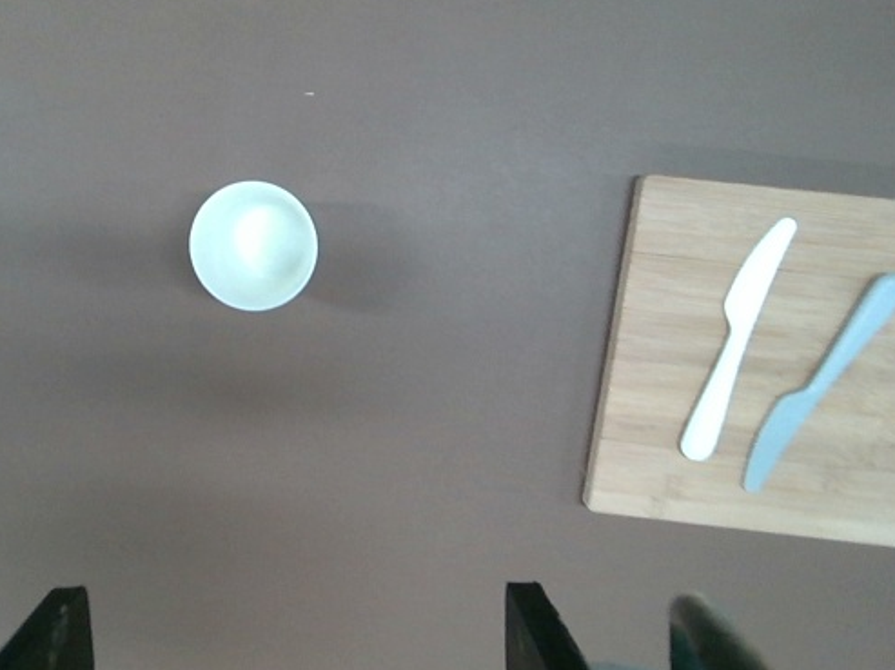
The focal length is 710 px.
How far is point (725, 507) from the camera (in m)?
0.50
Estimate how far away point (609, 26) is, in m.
0.46
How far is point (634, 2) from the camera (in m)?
0.46
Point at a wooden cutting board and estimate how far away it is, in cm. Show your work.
Location: (845, 482)
Opposite edges: (751, 529), (789, 190)
Size in pixels = √((789 − 751)² + (529 − 190)²) = 341 px
Actual size ≈ 23.7 cm
Distance from the camera = focal length × actual size / size in pixels = 710 × 23.7 / 341 = 49.3 cm
